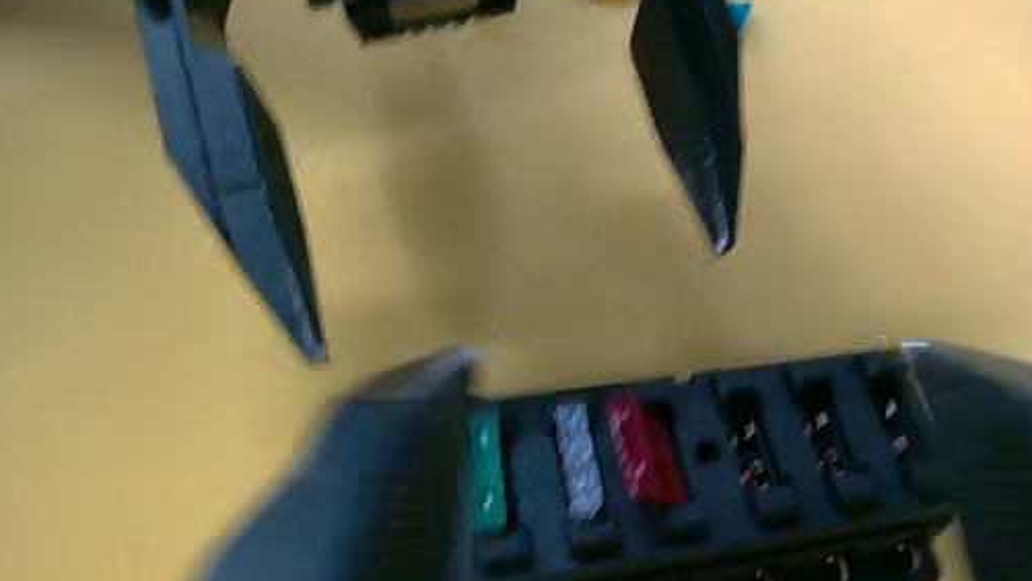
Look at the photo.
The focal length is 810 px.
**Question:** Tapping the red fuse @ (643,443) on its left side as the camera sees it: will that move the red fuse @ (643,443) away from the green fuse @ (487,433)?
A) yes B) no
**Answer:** A)

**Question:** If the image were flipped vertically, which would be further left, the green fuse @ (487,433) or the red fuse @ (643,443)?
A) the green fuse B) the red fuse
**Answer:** A)

